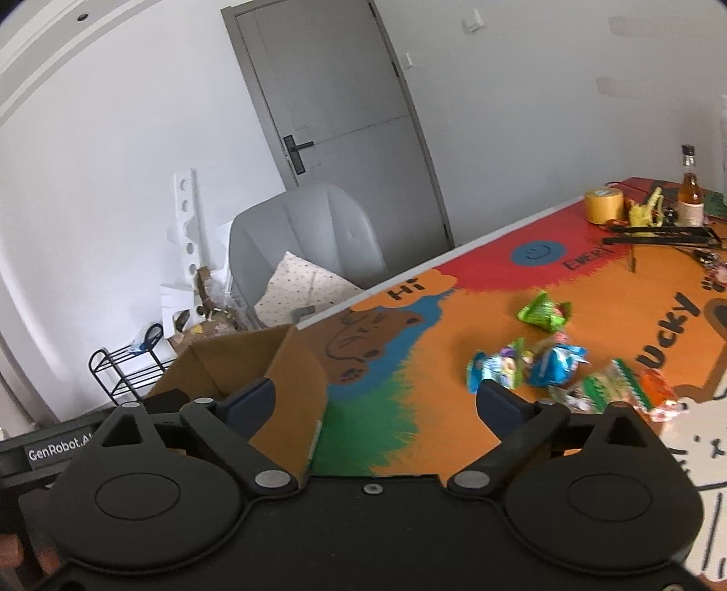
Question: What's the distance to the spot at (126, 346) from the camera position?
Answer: 1.794 m

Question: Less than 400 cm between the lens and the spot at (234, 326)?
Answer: yes

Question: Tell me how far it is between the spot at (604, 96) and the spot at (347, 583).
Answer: 1.123 m

